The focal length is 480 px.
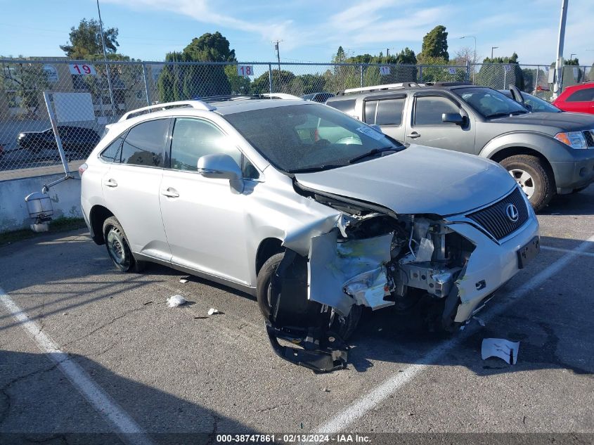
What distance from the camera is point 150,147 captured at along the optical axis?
16.0ft

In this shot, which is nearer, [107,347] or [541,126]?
[107,347]

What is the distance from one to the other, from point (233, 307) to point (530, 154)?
198 inches

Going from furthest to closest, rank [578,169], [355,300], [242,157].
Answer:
[578,169] > [242,157] > [355,300]

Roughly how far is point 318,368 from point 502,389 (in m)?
1.20

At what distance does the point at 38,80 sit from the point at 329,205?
8.48 m

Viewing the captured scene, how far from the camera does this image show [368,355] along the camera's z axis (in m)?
3.54

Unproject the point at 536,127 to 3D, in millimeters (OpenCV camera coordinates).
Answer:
(3433, -1363, 6836)

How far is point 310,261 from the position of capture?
3.15 m

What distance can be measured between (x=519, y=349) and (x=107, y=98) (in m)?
9.73

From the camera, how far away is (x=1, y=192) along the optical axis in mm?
8070

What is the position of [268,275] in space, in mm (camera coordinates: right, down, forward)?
(-216, 405, 3654)

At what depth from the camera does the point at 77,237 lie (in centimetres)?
774

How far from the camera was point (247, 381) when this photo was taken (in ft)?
11.0

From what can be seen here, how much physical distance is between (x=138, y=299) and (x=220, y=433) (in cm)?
245

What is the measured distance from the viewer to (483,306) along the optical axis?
348 cm

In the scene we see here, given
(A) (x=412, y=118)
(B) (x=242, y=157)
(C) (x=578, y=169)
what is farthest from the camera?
(A) (x=412, y=118)

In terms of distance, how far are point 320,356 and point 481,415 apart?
3.76 feet

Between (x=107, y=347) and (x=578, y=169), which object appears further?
(x=578, y=169)

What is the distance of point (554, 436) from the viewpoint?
8.48ft

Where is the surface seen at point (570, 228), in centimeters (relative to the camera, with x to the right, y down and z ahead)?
(357, 7, 621)

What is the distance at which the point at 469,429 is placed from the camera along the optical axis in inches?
106
